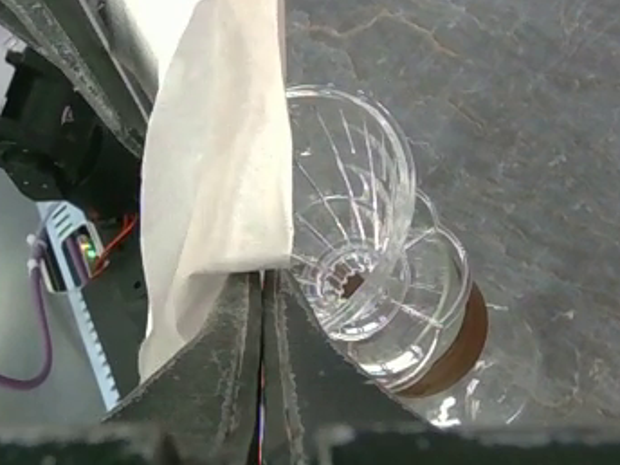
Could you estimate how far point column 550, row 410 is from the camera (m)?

approx. 0.408 m

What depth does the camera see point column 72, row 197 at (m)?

approx. 0.556 m

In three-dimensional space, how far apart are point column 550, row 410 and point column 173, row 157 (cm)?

approx. 33.1 cm

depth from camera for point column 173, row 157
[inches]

approx. 5.1 in

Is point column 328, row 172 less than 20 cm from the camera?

no

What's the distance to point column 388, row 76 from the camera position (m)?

approx. 0.548 m

